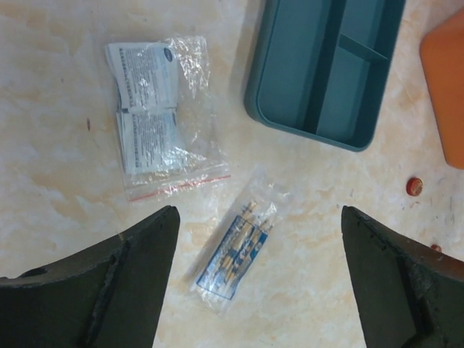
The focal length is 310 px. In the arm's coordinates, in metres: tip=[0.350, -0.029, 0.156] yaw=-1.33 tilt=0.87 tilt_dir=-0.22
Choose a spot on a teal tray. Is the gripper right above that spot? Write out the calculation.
Teal tray: at (327, 39)
Going straight down, the gripper lands at: (182, 178)
Offset right in the picture ~ 0.147 m
Offset up in the picture ~ 0.137 m
Picture right, in the arm's axes = (cos(yaw), sin(yaw)) = (cos(-1.33), sin(-1.33)) = (0.238, -0.971)
Picture up, in the arm's axes = (-sin(yaw), cos(yaw)) = (0.971, 0.238)
Move = offset right * picture right + offset up * picture up = 0.147 * (0.238, -0.971) + 0.137 * (0.971, 0.238) = (0.168, -0.110) m
New position = tip + move = (0.350, -0.029) + (0.168, -0.110) = (0.518, -0.139) m
Length of the move = sqrt(0.168**2 + (-0.110)**2) = 0.201 m
Lined up (within 0.02 m)? 0.201 >= 0.02, so no
